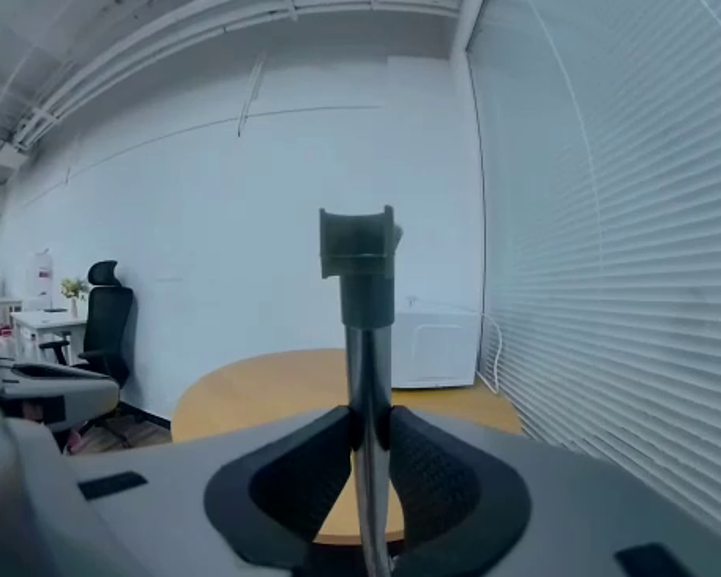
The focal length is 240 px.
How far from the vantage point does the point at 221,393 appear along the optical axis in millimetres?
596

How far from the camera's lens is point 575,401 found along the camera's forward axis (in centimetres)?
35.4

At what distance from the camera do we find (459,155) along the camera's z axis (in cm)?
106.4

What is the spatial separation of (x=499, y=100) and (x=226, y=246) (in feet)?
4.645

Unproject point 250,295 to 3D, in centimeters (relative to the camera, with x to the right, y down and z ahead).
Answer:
(-57.7, 3.4, 118.5)

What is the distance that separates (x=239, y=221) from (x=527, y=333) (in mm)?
1377

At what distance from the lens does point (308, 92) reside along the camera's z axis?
1.170 metres

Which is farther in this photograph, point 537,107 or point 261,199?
point 261,199

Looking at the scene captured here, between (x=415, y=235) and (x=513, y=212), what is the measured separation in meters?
0.494

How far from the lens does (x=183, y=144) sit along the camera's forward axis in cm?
125.7

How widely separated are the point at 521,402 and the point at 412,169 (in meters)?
1.090

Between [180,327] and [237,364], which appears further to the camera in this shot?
[180,327]

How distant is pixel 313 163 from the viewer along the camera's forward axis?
1156 millimetres

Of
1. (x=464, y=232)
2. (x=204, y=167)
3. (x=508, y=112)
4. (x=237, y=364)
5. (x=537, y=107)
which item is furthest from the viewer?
(x=204, y=167)

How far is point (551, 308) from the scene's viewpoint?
0.472 metres

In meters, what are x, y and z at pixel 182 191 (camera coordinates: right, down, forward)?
(-1.111, -0.608, 1.248)

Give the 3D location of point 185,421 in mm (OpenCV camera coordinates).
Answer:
(-403, 296, 430)

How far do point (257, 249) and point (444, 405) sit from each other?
110.1cm

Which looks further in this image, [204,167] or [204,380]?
[204,167]

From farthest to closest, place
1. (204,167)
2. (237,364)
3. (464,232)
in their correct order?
(204,167) > (464,232) > (237,364)

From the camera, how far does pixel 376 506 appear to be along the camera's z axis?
0.102 metres

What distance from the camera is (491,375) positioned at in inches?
28.82

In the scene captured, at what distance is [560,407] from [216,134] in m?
2.004
